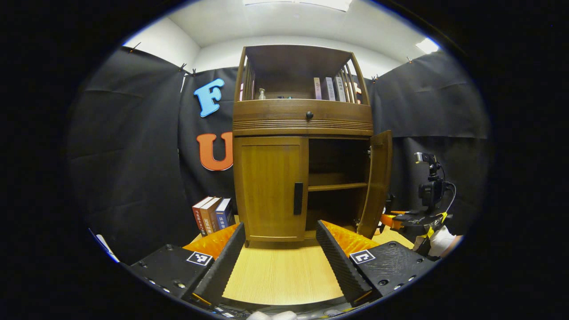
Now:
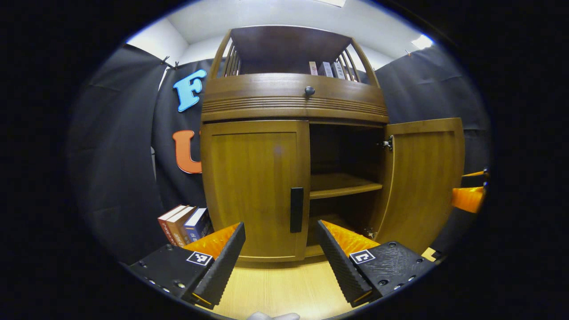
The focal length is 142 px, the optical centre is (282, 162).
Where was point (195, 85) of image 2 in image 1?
[214, 93]
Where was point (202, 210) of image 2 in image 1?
[227, 199]
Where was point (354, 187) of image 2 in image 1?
[342, 184]
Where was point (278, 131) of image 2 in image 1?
[287, 144]
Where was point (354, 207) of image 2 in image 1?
[347, 201]
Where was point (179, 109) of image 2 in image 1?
[202, 115]
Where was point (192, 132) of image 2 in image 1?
[214, 136]
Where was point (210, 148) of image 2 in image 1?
[240, 154]
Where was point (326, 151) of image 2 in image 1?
[327, 154]
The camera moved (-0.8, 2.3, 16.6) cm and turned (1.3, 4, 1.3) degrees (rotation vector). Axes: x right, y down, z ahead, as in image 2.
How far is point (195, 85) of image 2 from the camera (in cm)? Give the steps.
In image 1: (214, 93)
Lens distortion: too large to triangulate
Depth by eye ≈ 67.0 cm
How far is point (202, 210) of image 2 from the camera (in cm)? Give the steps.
In image 1: (227, 199)
Lens distortion: too large to triangulate
Depth by eye ≈ 43.6 cm
